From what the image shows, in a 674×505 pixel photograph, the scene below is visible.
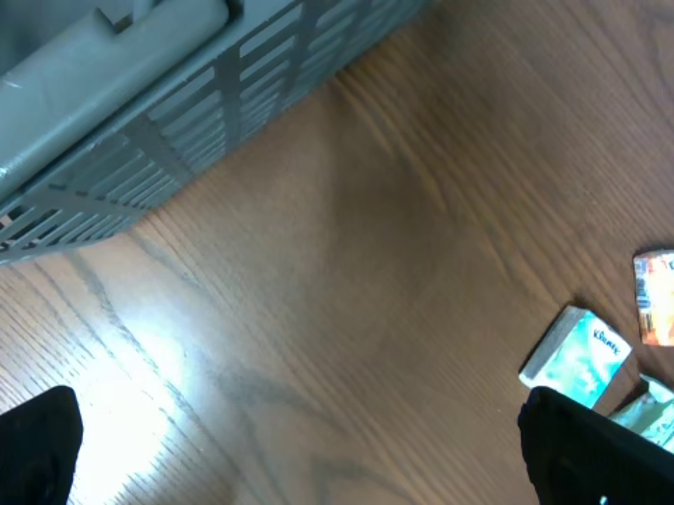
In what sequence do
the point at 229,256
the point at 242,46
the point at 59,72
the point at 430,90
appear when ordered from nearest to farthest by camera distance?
the point at 59,72 → the point at 242,46 → the point at 229,256 → the point at 430,90

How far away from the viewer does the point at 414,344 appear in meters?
0.370

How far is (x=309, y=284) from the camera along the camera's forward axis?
0.355m

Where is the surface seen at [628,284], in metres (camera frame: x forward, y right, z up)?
(0.405, 0.245, -0.027)

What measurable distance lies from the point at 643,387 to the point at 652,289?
0.284ft

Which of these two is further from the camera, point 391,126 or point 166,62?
point 391,126

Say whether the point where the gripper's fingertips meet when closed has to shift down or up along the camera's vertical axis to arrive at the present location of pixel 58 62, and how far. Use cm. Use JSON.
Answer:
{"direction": "up", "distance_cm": 7.9}

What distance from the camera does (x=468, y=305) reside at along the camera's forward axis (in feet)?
1.243

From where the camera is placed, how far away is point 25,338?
0.316 metres

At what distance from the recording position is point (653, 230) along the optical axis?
1.346ft

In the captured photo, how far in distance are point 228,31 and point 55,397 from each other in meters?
0.097

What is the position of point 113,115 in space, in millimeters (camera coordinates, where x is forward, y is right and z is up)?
(117, -60, 37)

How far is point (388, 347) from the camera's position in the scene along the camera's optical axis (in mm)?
366

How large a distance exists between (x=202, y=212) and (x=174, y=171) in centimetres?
9.1

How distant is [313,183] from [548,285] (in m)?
0.212

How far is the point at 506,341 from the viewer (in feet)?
1.260

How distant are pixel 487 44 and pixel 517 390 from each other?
28.6cm

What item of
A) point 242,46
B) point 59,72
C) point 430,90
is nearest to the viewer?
point 59,72

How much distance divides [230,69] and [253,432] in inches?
11.09

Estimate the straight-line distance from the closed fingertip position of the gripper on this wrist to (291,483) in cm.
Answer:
29.6

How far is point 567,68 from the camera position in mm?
399

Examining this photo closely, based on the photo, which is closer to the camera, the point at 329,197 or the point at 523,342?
the point at 329,197

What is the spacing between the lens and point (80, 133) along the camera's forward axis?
109 mm

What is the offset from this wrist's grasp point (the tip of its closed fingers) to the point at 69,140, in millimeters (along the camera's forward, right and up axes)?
(14, -58, 62)

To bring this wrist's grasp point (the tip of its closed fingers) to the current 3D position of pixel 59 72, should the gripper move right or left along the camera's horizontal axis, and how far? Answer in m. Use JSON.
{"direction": "left", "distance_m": 0.057}

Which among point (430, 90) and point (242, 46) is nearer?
point (242, 46)

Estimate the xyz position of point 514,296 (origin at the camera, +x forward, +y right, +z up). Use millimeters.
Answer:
(386, 144, -36)
